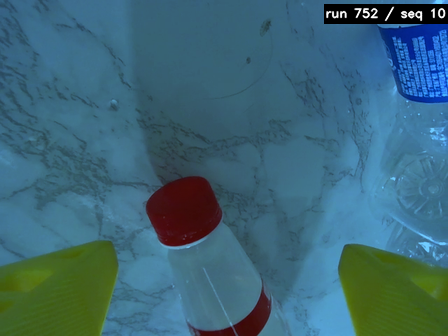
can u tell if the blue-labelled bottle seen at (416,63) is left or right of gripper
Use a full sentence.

With respect to the fingers, the blue-labelled bottle seen at (416,63) is located on the right.

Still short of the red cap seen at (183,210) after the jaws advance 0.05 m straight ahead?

No.

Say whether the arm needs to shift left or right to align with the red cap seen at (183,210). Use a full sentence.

Relative to the end effector, the red cap seen at (183,210) falls on the left.

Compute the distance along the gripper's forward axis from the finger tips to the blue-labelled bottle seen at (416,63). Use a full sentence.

Along the gripper's pointing direction, the blue-labelled bottle seen at (416,63) lies ahead of the fingertips by 0.07 m.

